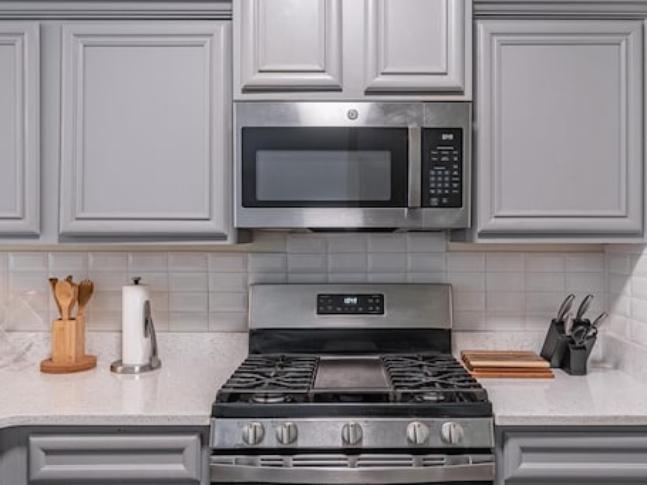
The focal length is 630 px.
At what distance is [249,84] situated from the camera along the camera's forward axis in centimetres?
193

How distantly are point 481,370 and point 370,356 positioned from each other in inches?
15.9

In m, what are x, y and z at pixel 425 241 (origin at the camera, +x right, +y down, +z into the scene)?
(0.38, 0.00, 2.31)

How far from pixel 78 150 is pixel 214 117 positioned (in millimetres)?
427

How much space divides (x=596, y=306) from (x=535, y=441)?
0.86 metres

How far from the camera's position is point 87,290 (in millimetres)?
2272

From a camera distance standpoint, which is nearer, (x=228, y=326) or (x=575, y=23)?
(x=575, y=23)

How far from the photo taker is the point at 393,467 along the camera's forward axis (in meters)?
1.58

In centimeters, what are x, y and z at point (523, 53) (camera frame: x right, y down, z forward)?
(62, -58, 194)

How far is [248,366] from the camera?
205cm

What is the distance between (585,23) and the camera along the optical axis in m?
1.94

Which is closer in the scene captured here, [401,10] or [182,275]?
[401,10]

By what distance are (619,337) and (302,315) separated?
1103mm

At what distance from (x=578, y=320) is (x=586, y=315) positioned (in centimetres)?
25

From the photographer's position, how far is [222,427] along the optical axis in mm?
1616

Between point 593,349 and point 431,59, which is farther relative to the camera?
point 593,349

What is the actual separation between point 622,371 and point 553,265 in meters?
0.45

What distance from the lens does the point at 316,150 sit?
194cm

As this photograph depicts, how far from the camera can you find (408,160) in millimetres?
1906

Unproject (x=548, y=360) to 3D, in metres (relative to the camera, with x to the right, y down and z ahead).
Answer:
(0.78, 0.41, 2.14)

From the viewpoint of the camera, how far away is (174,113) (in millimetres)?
1987
